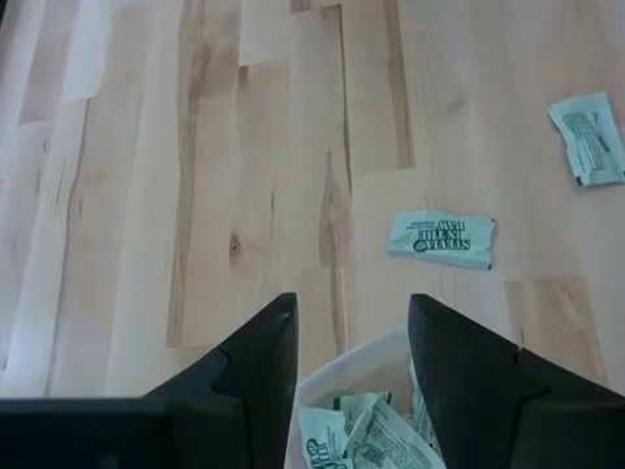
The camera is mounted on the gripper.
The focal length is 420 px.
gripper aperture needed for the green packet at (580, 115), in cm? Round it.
Probably around 3 centimetres.
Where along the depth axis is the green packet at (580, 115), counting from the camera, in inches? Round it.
10 inches from the camera.
